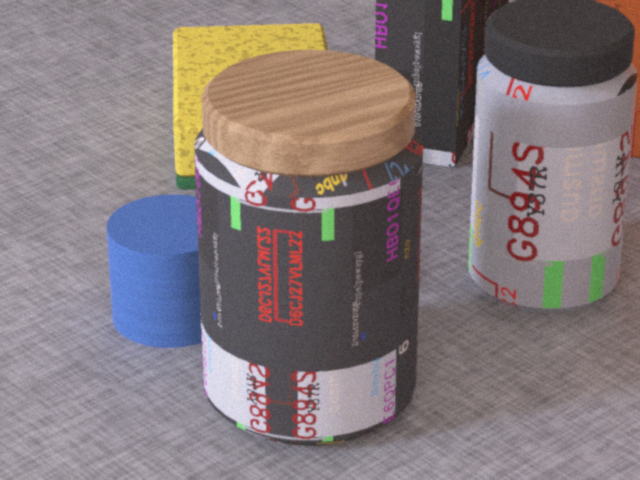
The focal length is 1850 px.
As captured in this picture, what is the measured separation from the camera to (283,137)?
0.594 m

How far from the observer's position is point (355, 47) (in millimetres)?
957

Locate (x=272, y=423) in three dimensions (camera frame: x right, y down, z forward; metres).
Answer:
(-0.017, 0.064, 0.645)

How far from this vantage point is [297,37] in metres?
0.891

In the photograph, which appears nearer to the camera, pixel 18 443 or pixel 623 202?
pixel 18 443

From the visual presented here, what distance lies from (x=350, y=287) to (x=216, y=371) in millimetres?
66

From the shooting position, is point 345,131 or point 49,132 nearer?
point 345,131

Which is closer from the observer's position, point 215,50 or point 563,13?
point 563,13

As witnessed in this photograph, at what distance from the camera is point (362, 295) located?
2.041ft

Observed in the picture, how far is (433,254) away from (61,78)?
24.9cm

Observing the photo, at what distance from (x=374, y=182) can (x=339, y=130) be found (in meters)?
0.022

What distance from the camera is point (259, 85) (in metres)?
0.626

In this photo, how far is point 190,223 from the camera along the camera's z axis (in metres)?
0.710

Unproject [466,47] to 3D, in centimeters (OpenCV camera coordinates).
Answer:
(6.5, -8.6, 82.3)

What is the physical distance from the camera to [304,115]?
606 mm

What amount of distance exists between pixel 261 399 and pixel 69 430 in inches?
2.90

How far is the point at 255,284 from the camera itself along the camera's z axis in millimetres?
620

